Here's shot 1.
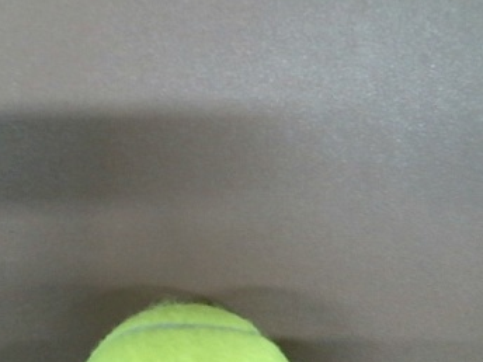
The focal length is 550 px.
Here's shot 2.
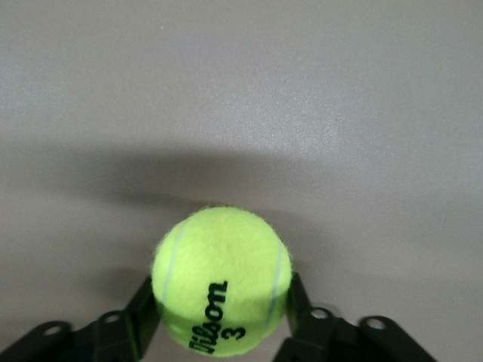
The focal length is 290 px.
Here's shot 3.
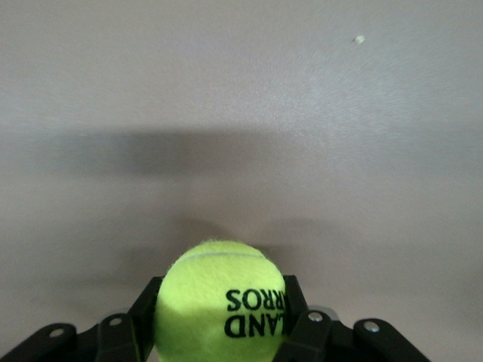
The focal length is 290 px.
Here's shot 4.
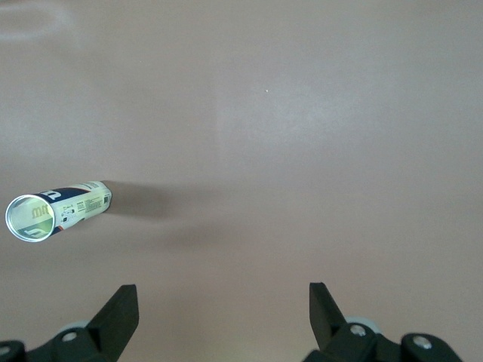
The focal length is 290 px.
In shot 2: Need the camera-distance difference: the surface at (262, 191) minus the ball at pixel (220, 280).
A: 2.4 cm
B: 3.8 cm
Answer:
B
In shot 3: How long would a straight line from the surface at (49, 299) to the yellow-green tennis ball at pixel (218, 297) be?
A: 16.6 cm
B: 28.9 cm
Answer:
A
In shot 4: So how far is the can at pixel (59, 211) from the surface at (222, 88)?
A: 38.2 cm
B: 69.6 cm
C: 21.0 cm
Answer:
A
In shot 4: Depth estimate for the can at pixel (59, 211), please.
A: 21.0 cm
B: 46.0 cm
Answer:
B
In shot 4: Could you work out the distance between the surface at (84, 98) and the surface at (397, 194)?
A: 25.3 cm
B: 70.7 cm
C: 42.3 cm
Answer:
B
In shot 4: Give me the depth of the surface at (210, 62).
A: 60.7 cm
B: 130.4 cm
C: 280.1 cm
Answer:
A
